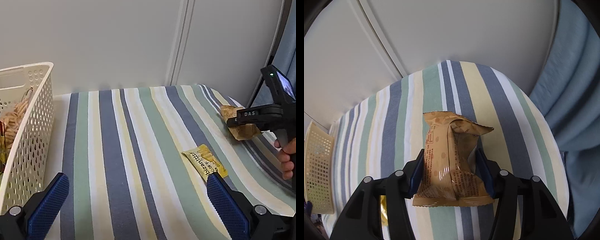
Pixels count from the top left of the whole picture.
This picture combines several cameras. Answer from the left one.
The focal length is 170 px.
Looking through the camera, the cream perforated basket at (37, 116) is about 18.0 cm away.
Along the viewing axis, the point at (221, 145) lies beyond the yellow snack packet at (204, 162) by 6.0 cm.
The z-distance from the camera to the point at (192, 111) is 38.3 cm.
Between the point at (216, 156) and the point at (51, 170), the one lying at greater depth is the point at (216, 156).
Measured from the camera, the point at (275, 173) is 26.8 cm away.
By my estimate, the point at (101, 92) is 37.6 cm from the camera.
